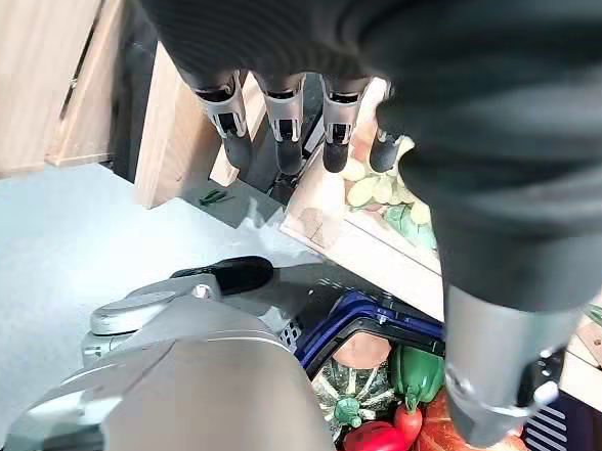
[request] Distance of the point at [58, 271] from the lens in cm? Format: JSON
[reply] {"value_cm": 58.3}
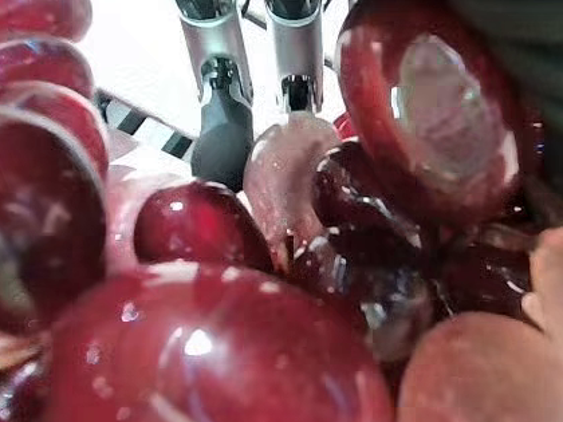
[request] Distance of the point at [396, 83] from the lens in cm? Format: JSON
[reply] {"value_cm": 6.0}
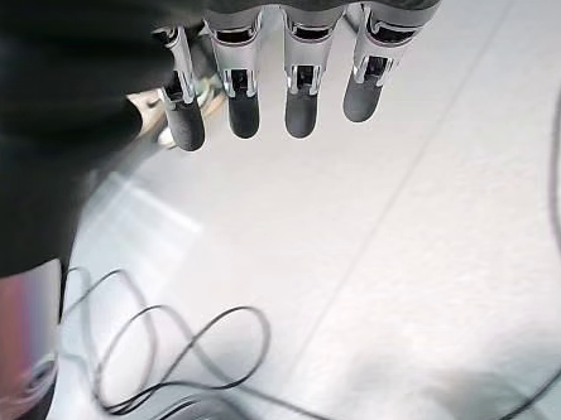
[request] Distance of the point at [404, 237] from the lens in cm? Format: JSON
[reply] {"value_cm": 62.3}
